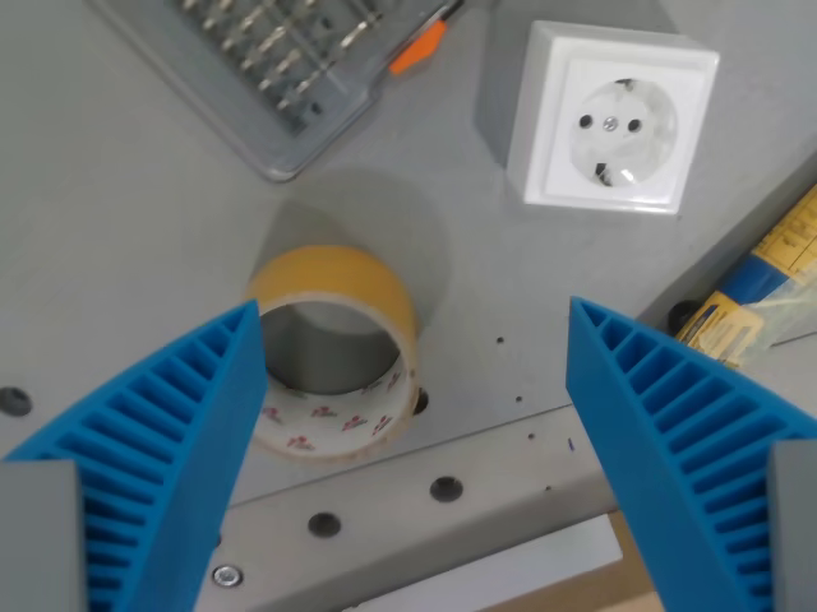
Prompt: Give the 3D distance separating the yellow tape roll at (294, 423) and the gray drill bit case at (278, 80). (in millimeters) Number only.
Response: 155

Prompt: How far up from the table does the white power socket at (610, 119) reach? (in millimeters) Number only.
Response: 51

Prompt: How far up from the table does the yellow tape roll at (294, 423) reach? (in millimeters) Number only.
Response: 52

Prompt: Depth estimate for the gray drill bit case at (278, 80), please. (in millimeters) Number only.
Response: 308

